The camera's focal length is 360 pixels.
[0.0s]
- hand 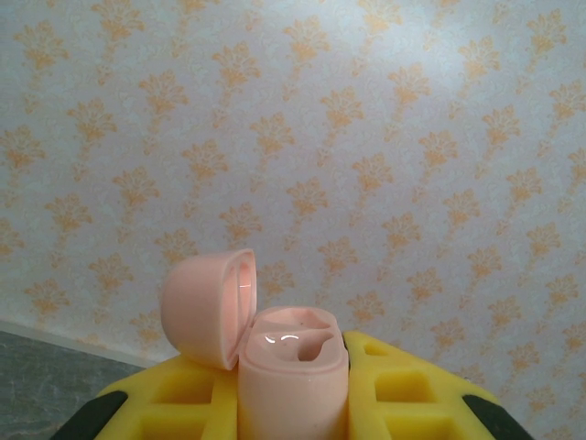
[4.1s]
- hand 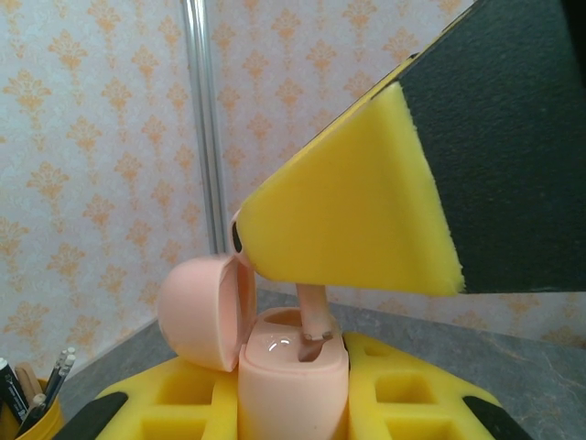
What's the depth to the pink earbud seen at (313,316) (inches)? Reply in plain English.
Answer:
That's 2.9 inches.
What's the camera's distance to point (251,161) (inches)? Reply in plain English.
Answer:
30.8 inches, roughly.
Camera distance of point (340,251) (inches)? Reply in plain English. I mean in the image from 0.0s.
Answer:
The depth is 20.1 inches.
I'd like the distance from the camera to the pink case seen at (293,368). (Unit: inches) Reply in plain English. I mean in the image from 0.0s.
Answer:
2.2 inches.
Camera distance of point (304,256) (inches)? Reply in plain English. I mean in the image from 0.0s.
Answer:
Roughly 19.9 inches.
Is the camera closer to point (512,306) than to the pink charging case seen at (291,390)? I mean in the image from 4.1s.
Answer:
No
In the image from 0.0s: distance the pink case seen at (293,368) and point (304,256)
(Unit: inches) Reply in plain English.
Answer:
They're about 17.7 inches apart.
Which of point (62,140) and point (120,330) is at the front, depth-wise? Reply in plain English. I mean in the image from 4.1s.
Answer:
Point (62,140), by the look of it.
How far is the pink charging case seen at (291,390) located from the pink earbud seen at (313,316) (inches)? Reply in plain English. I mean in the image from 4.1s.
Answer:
Close to 0.8 inches.
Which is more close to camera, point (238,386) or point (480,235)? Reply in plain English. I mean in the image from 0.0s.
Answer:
That would be point (238,386).
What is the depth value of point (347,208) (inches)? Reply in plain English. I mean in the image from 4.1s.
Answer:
The depth is 2.4 inches.
